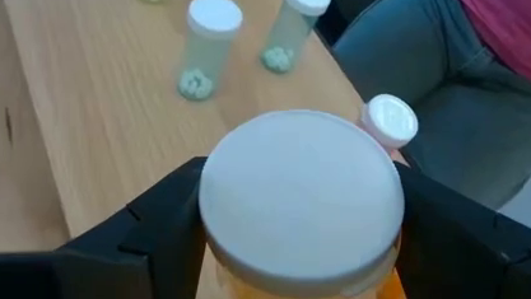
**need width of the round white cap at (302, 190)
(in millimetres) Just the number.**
43

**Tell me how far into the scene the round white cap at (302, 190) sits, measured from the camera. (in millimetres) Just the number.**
92

